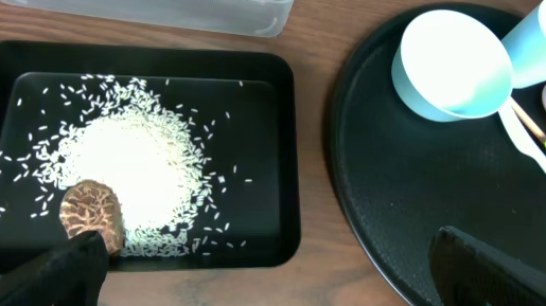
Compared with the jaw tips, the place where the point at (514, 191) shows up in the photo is higher.
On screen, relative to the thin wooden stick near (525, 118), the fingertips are lower.
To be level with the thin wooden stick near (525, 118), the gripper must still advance 27.0 centimeters.
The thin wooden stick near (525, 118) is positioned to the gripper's right.
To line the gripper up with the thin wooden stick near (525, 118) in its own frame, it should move 28.0 centimeters to the right and 8.5 centimeters down.
